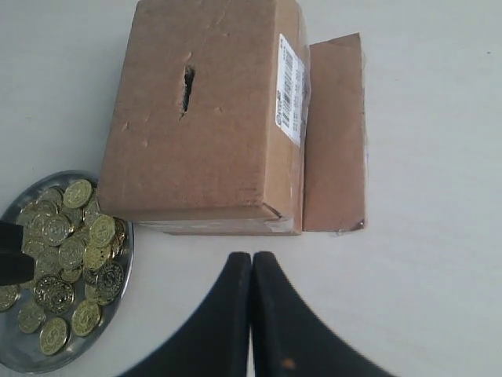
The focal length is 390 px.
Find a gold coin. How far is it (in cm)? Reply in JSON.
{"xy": [55, 333], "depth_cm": 37.6}
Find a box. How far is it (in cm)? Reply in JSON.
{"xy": [206, 141], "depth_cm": 26.7}
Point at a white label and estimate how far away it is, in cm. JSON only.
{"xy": [288, 98], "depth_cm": 28.8}
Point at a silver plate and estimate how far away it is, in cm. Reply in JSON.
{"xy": [21, 355], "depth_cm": 37.9}
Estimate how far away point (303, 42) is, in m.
0.334
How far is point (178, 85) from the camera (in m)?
0.295
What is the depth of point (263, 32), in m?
0.283
